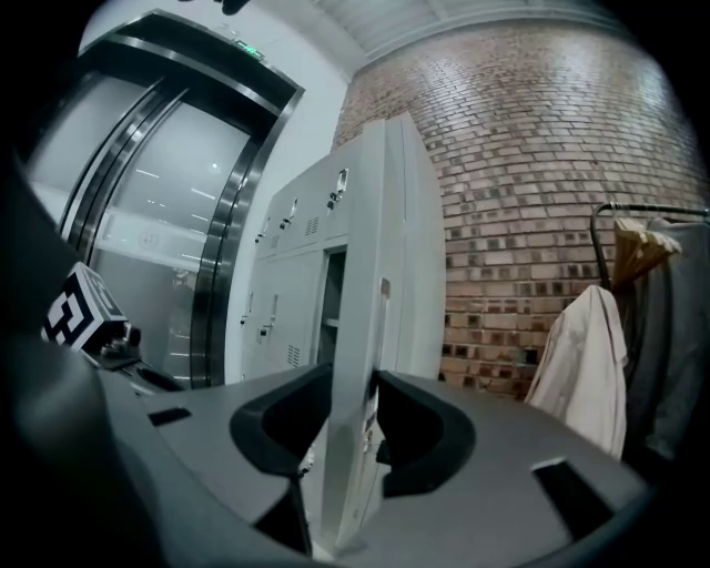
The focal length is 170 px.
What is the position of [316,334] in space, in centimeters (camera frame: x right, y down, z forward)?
(-11.2, 15.4, 46.7)

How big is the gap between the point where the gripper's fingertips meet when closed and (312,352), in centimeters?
39.9

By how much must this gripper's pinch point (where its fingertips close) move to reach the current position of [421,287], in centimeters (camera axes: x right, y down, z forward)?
(13.9, -4.0, 21.8)

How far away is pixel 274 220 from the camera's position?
32.18 inches

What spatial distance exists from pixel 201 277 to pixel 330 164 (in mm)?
971

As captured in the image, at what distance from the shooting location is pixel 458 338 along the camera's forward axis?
59.0 cm

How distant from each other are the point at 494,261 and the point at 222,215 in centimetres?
152.5

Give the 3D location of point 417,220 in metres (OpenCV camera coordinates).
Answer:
(0.133, -0.131, 0.336)

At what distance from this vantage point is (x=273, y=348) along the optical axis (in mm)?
582

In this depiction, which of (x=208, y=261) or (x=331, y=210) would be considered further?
(x=208, y=261)

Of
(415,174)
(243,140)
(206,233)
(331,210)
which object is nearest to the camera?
(415,174)

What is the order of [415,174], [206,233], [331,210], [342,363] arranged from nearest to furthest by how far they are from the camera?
1. [342,363]
2. [415,174]
3. [331,210]
4. [206,233]

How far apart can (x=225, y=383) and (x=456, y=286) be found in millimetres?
1253

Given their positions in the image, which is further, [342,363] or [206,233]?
[206,233]

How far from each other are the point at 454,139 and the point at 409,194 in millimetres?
855

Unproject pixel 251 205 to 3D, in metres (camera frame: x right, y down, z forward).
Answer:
(-0.634, -0.460, 0.876)

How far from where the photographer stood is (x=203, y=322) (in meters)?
0.796

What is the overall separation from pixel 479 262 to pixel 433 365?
0.447 meters

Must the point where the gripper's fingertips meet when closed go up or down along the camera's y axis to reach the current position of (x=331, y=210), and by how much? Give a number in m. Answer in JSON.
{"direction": "up", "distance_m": 0.287}

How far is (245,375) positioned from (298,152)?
164.3 centimetres

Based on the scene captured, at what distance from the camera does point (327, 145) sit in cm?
145.5

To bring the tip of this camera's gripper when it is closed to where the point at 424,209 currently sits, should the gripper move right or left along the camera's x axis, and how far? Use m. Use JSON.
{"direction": "right", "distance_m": 0.179}

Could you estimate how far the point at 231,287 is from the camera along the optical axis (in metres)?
0.789

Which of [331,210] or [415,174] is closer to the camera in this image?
[415,174]

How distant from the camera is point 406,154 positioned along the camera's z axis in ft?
1.250

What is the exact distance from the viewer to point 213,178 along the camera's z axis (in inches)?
33.09

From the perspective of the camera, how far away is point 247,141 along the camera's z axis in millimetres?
988
